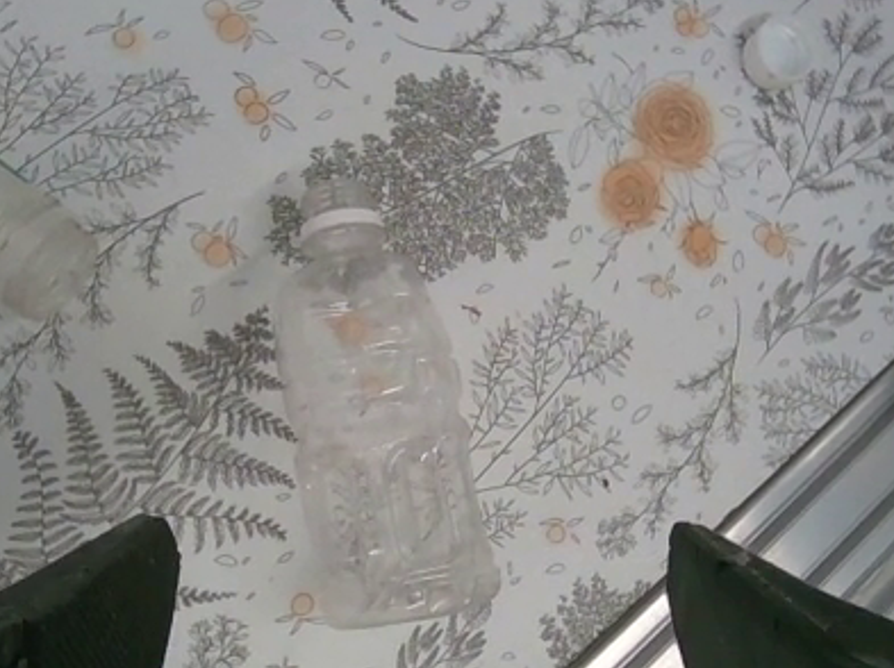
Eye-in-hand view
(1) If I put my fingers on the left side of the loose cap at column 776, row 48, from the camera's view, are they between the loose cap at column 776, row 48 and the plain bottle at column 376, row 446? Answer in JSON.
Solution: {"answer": "yes"}
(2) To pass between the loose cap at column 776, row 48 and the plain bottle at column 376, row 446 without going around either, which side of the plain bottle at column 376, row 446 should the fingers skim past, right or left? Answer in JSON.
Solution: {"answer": "right"}
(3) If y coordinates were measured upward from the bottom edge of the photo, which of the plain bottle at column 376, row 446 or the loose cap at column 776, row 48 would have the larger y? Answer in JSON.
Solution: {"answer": "the loose cap"}
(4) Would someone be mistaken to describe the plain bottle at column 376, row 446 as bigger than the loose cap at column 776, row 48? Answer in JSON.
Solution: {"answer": "no"}
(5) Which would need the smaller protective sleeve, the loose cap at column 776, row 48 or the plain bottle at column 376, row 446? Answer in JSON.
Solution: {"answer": "the loose cap"}
